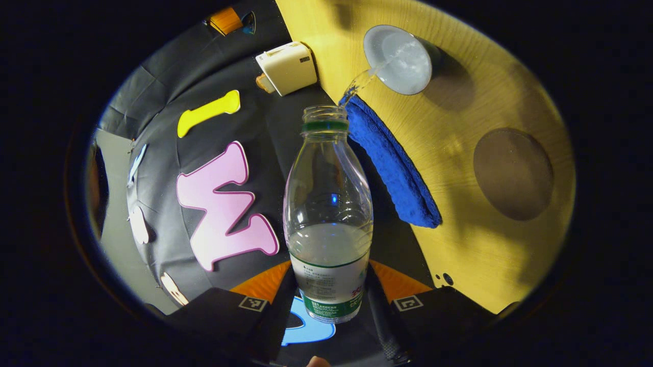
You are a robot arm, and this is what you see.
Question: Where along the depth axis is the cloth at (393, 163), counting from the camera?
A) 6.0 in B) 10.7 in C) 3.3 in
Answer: B) 10.7 in

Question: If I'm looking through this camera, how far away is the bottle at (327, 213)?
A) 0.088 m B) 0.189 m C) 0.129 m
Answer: A) 0.088 m

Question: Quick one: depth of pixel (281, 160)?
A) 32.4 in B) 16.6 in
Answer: B) 16.6 in

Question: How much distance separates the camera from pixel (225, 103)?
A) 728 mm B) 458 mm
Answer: B) 458 mm

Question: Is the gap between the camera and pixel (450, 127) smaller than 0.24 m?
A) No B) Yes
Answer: B) Yes

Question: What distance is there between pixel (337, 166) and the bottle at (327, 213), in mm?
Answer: 30 mm

